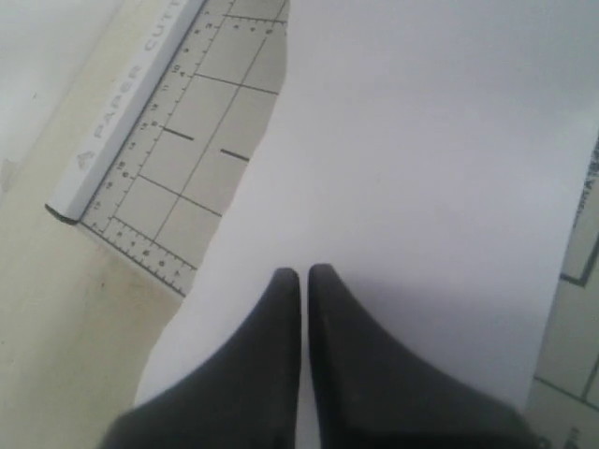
So how far away from us is the spot at x=475, y=267 in this picture, in mm? Leave out the unit. -> 115
From the spot at x=475, y=267, how far is the spot at x=94, y=426, in mm? Leave out the unit. -> 183
What's the distance between the spot at x=293, y=65 and the spot at x=242, y=108, in mm? Leave out the unit. -> 26
200 mm: is the spot at x=462, y=76 farther than that from the camera? Reply YES or NO. -> NO
please estimate depth for the spot at x=242, y=108
(Unit: mm) Leave out the unit. -> 178
